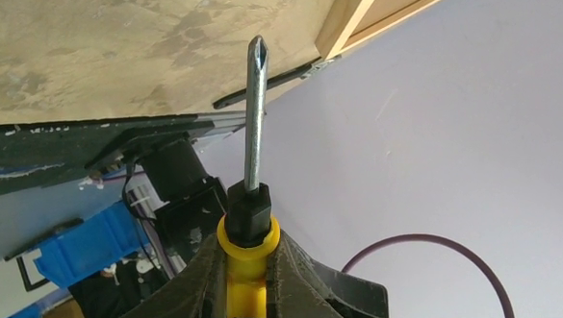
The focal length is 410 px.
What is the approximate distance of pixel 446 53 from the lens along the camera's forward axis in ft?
2.199

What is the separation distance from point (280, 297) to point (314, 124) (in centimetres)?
65.1

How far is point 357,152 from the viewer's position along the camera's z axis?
28.18 inches

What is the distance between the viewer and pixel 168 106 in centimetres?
36.4

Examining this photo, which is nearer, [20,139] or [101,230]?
[20,139]

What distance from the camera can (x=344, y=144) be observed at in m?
0.720

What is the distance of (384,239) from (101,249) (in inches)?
23.10

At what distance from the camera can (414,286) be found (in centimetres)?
71.3

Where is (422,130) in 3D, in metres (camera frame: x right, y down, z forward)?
(0.231, -0.047, 0.689)

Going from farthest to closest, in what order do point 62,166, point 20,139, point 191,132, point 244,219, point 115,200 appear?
point 115,200 → point 191,132 → point 62,166 → point 20,139 → point 244,219

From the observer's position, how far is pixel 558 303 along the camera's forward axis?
66.2 centimetres

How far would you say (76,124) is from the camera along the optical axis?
29.1cm

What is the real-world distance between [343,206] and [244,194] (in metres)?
0.629

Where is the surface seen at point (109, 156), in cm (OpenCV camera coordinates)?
(-17.2, -0.3, 40.7)

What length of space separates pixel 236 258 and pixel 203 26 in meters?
0.161

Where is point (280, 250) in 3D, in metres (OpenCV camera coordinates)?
(0.000, 0.027, 0.121)

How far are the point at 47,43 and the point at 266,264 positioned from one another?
133mm

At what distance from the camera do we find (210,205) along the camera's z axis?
0.441 meters

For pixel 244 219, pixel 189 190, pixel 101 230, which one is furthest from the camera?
pixel 101 230

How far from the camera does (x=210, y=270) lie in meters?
0.102

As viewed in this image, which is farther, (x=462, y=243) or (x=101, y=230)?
(x=101, y=230)

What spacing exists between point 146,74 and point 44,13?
111 millimetres

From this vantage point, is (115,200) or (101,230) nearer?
(115,200)
